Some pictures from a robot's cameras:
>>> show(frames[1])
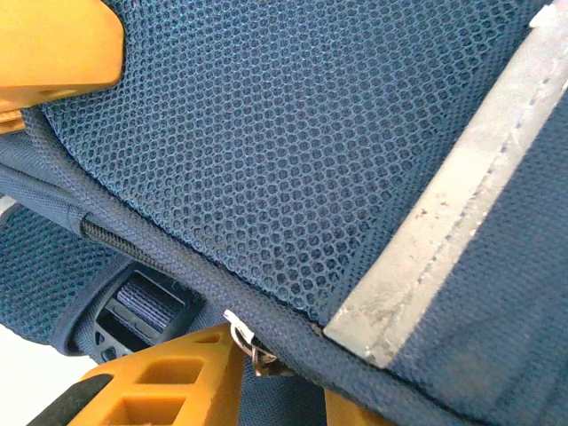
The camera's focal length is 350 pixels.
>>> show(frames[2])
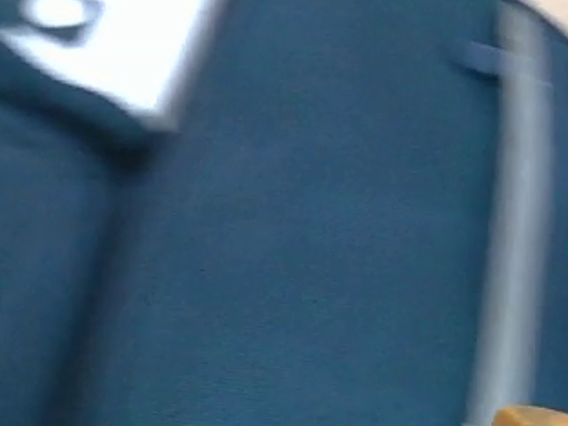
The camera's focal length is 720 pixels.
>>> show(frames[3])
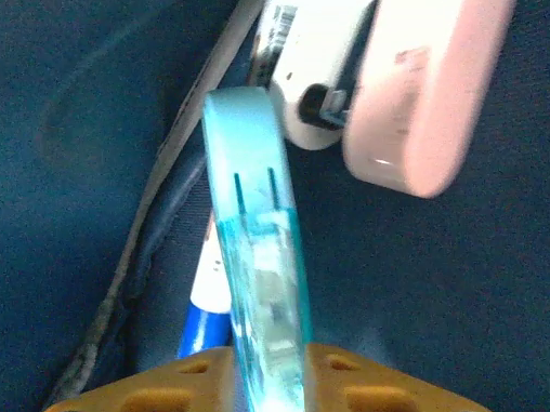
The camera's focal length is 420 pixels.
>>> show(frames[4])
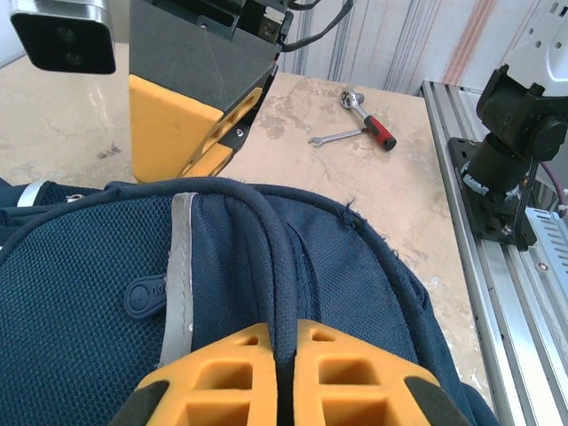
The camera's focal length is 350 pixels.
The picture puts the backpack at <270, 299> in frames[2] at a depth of 18.8 centimeters.
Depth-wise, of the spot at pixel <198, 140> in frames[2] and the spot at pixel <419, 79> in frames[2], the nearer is the spot at pixel <198, 140> in frames[2].
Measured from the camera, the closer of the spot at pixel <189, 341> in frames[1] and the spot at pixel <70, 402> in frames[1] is the spot at pixel <70, 402> in frames[1].
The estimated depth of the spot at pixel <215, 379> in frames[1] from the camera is 6.3 centimeters.
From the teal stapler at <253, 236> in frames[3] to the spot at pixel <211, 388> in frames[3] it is 3.8 centimeters.
